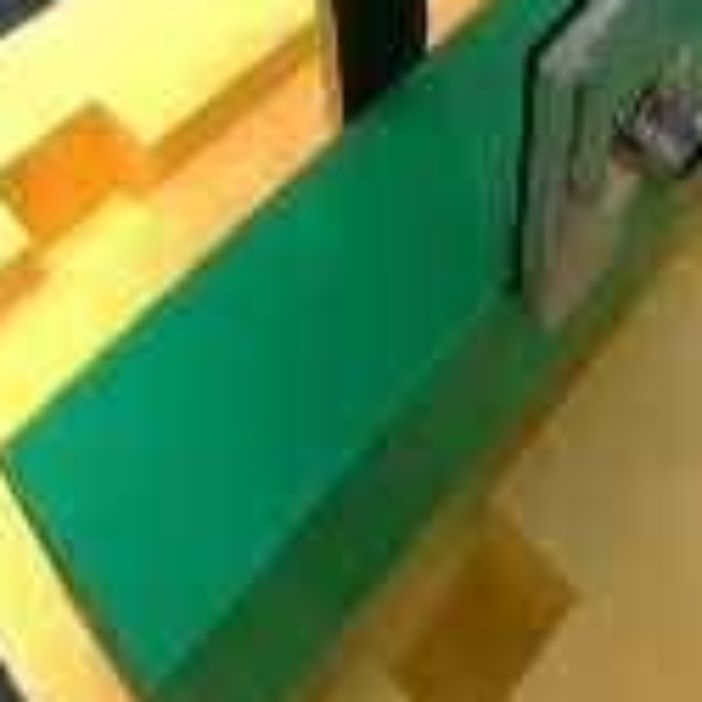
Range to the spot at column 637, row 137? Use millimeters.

Around 108 mm

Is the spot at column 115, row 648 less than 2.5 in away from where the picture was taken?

No

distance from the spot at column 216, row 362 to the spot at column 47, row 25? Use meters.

Around 0.157 m

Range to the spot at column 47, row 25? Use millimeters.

Around 252 mm

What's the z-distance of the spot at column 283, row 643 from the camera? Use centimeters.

Around 12.6 cm

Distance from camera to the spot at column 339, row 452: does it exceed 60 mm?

Yes

